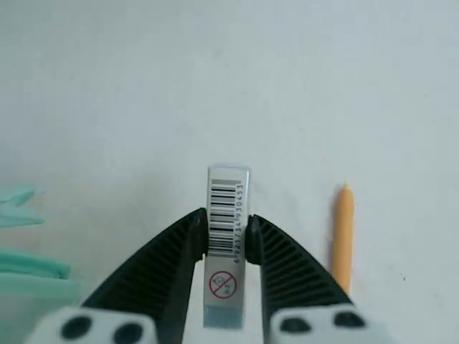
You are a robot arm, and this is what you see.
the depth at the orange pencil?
8.8 inches
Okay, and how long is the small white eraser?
2.7 inches
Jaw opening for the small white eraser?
0.6 inches
